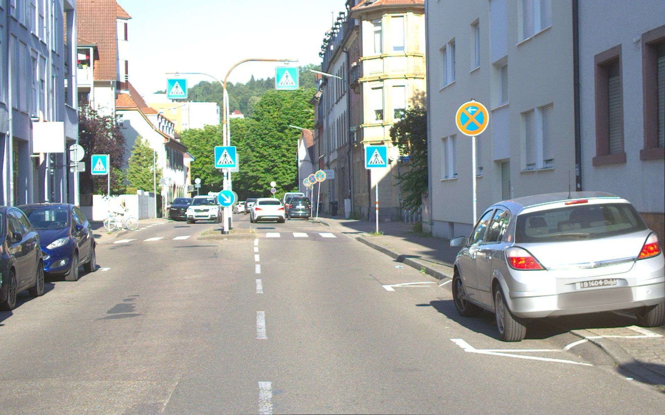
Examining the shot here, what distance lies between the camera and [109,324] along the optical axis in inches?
563

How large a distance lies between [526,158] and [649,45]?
29.4 ft

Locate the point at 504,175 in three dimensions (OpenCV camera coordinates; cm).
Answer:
(429, -69, 2917)

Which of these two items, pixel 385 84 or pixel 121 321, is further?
pixel 385 84

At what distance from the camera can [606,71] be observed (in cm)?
1979

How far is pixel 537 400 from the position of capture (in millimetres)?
8917

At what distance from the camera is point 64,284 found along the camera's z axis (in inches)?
863

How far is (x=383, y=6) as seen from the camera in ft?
194

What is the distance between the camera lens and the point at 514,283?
1188 cm

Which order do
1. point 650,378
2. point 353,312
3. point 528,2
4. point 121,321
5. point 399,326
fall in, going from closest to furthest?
point 650,378, point 399,326, point 121,321, point 353,312, point 528,2

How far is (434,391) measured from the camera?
9511mm

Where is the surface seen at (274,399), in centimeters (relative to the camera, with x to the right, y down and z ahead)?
(-42, 146, 885)

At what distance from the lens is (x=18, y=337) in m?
13.5

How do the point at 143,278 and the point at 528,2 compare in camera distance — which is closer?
the point at 143,278

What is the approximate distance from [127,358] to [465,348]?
3336 millimetres

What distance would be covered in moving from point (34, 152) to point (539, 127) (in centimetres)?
1931

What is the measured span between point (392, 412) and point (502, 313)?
4.37 metres

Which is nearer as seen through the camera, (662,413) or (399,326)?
(662,413)

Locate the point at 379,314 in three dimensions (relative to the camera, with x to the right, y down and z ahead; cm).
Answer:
(64, 145, 1547)

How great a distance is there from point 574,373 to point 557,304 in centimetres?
137

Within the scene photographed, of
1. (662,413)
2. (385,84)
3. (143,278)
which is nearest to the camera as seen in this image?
(662,413)

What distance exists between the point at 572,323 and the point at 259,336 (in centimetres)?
350

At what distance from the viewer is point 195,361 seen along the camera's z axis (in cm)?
1082
